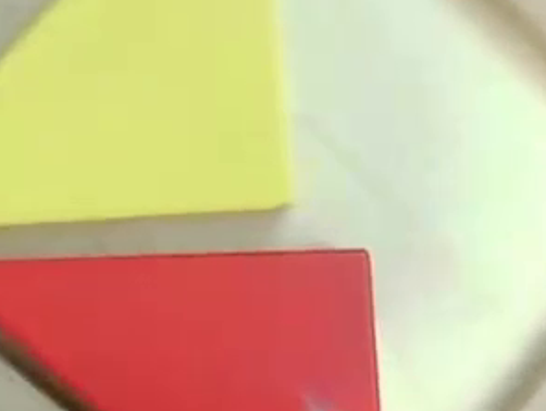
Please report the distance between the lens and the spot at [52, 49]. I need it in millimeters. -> 138 millimeters
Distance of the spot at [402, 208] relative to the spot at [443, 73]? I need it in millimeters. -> 25 millimeters
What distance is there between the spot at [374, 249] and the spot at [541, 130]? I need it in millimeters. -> 38 millimeters
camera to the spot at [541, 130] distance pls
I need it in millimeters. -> 150 millimeters
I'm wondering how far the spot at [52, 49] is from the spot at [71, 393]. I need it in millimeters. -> 54 millimeters
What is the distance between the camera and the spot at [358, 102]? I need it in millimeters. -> 148 millimeters
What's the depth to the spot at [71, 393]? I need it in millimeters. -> 136 millimeters
